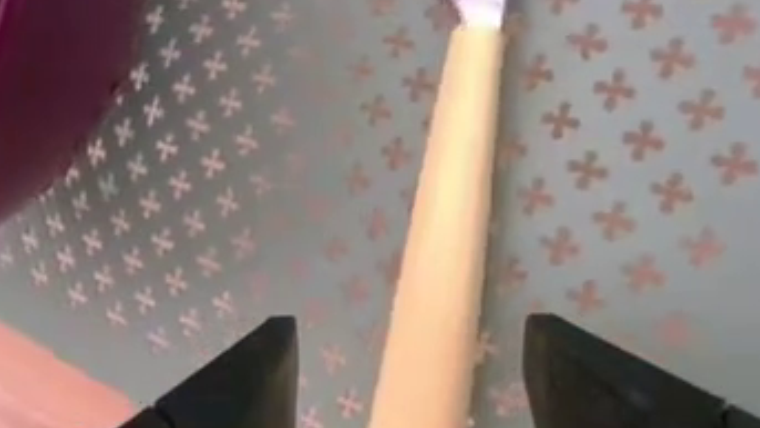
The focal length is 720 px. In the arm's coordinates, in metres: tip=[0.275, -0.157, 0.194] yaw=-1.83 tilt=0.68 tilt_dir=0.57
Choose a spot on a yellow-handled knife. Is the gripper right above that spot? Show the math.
Yellow-handled knife: at (446, 262)
Spot straight below the gripper: (493, 330)
Gap right in the picture ≈ -0.008 m
Gap up in the picture ≈ 0.013 m
Picture right, in the arm's axes = (cos(yaw), sin(yaw)) = (cos(-1.83), sin(-1.83)) = (-0.256, -0.967)
Picture up, in the arm's axes = (-sin(yaw), cos(yaw)) = (0.967, -0.256)
Move = gap right · picture right + gap up · picture up = -0.008 · (-0.256, -0.967) + 0.013 · (0.967, -0.256) = (0.015, 0.004) m
Goal = tip + move = (0.275, -0.157) + (0.015, 0.004) = (0.290, -0.153) m
Length of the move = √(0.015² + 0.004²) = 0.016 m
Lined up (within 0.02 m)? 0.016 < 0.02, so yes
